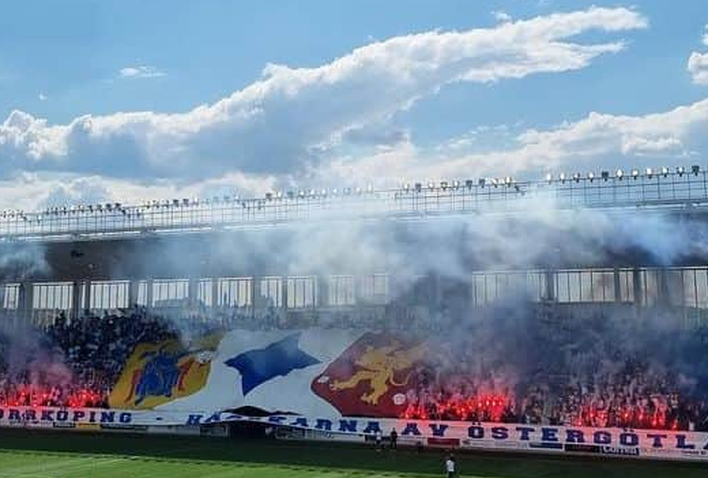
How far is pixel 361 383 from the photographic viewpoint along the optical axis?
2457 inches

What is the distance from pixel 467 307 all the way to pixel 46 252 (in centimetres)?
3286

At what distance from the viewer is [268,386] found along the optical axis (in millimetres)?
64103

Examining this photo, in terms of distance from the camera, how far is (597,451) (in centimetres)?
5346

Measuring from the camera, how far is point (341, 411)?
200 feet

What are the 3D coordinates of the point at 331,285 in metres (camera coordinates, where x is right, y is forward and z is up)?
(-1.68, 75.80, -3.33)

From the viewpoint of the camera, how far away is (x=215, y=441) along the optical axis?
197 ft

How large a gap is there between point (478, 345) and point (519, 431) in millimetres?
9093

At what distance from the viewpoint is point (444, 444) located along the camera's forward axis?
56544 mm

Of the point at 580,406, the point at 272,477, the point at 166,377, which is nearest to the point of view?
the point at 272,477

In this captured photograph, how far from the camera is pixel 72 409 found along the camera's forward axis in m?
67.4

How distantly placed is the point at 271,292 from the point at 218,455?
25.7m

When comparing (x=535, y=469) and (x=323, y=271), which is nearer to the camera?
(x=535, y=469)

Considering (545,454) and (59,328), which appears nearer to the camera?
(545,454)

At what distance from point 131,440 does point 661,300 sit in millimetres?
35256

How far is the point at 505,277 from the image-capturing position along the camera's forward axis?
234 feet

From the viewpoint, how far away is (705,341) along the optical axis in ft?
195

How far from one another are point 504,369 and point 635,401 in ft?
26.9

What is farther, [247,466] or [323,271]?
[323,271]

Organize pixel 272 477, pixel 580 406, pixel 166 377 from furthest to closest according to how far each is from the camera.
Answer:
pixel 166 377, pixel 580 406, pixel 272 477

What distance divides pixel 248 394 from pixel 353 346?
23.7ft

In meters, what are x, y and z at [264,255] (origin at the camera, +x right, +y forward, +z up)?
(-6.41, 73.38, -1.11)

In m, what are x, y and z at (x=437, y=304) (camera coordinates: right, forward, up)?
(5.58, 69.32, -4.29)
